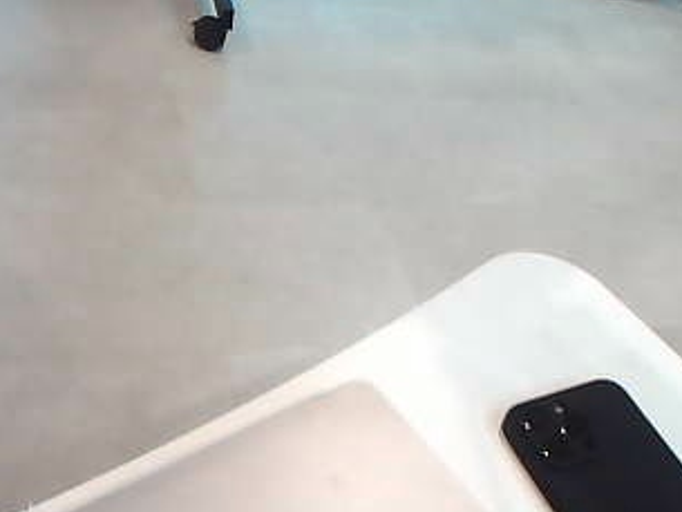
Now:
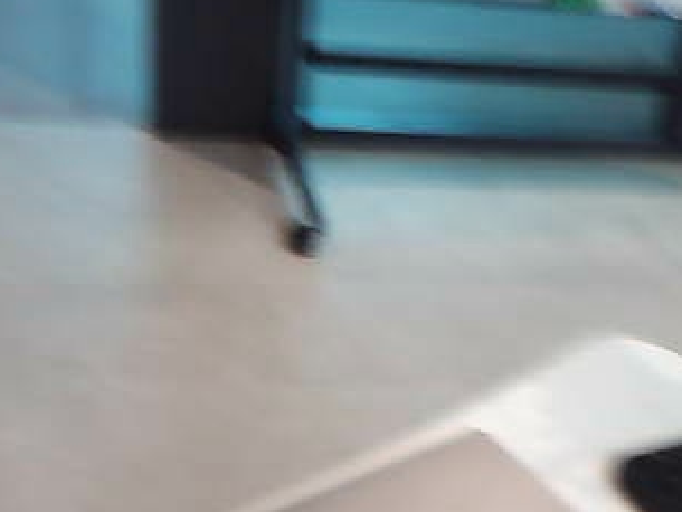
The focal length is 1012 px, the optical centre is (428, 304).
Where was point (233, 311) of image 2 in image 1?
[134, 114]
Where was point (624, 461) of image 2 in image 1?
[514, 408]
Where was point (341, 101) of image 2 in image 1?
out of view
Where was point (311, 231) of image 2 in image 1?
[222, 24]
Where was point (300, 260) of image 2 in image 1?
[208, 57]
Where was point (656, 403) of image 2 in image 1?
[556, 334]
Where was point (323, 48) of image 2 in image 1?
out of view
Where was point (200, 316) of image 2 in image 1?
[97, 117]
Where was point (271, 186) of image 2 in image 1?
out of view
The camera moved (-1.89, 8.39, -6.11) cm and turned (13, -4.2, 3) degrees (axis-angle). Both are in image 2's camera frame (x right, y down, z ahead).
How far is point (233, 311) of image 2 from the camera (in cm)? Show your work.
In image 1: (134, 114)
Lens distortion: small
Corrected for the turn = (134, 114) rotated by (-13, 4.2, -3) degrees = (214, 360)
Shift in y = 360 - 311 = 49 px
Pixels from centre = 360 - 304 = 56 px
Depth = (focal length × move down - pixels from centre × move ahead) / shift = (1012 × 8.39 - 56 × (-6.11)) / 49 = (8490.68 - (-342.16)) / 49 = 8832.84 / 49 = 180.3 cm
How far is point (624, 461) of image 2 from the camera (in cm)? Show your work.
In image 1: (514, 408)
Lens distortion: small
Corrected for the turn = (514, 408) rotated by (-13, 4.2, -3) degrees = (608, 645)
Shift in y = 645 - 461 = 184 px
Pixels from centre = 645 - 304 = 341 px
Depth = (focal length × move down - pixels from centre × move ahead) / shift = (1012 × 8.39 - 341 × (-6.11)) / 184 = (8490.68 - (-2083.51)) / 184 = 10574.19 / 184 = 57.5 cm
